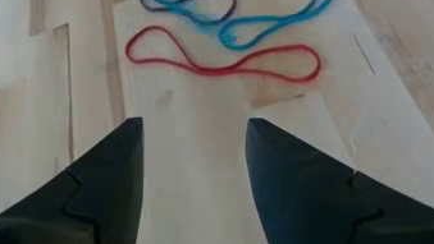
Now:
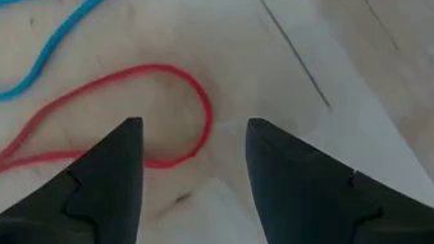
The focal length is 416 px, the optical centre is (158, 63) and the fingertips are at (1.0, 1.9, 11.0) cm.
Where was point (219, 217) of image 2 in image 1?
[314, 106]
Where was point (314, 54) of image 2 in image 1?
[371, 54]
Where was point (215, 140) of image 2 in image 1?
[319, 77]
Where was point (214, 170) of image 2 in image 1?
[317, 87]
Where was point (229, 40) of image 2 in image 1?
[334, 43]
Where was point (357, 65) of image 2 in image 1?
[390, 61]
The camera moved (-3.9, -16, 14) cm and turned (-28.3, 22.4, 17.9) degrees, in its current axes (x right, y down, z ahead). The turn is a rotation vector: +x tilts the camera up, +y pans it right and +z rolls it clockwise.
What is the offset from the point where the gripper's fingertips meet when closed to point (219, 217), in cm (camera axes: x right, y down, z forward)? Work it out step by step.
Same point in image 1: (314, 106)
Lens distortion: small
Without the rotation = (314, 106) rotated by (28.3, -22.4, -17.9) degrees = (122, -131)
Parallax in y = -131 - 217 = -348 px
Pixels from centre = -131 - 63 = -194 px
Depth = (focal length × move down - pixels from centre × move ahead) / parallax = (416 × (-16) - (-194) × 14) / (-348) = (-6656 - (-2716)) / (-348) = -3940 / (-348) = 11.3 cm
Right of the camera = (x - centre x) × depth / focal length = (219 - 158) × 11.3 / 416 = 1.7 cm
Down from the camera = (y - centre y) × depth / focal length = (217 - 63) × 11.3 / 416 = 4.2 cm
Offset = (right, down, depth) - fingertips = (1.7, 4.2, 11.3) - (1.0, 1.9, 11.0) = (0.7, 2.3, 0.3) cm
Is that point where the fingertips would close? no
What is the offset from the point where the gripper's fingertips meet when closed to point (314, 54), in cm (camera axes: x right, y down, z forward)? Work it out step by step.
Same point in image 1: (371, 54)
Lens distortion: small
Without the rotation = (371, 54) rotated by (28.3, -22.4, -17.9) degrees = (164, -205)
Parallax in y = -205 - 54 = -259 px
Pixels from centre = -205 - 63 = -268 px
Depth = (focal length × move down - pixels from centre × move ahead) / parallax = (416 × (-16) - (-268) × 14) / (-259) = (-6656 - (-3752)) / (-259) = -2904 / (-259) = 11.2 cm
Right of the camera = (x - centre x) × depth / focal length = (314 - 158) × 11.2 / 416 = 4.2 cm
Down from the camera = (y - centre y) × depth / focal length = (54 - 63) × 11.2 / 416 = -0.2 cm
Offset = (right, down, depth) - fingertips = (4.2, -0.2, 11.2) - (1.0, 1.9, 11.0) = (3.2, -2.1, 0.2) cm
Is that point where the fingertips would close? no
